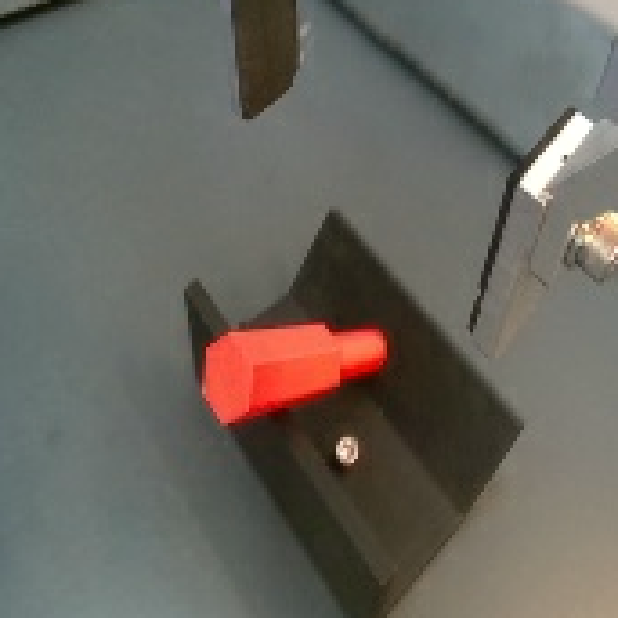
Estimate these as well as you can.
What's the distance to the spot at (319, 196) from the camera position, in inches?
13.4 inches
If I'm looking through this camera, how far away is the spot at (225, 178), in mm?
344 millimeters
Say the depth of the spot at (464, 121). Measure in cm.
38.8 centimeters
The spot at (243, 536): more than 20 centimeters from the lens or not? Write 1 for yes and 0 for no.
1
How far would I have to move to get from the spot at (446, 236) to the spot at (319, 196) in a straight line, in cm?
7.7 centimeters
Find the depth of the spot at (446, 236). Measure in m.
0.331 meters
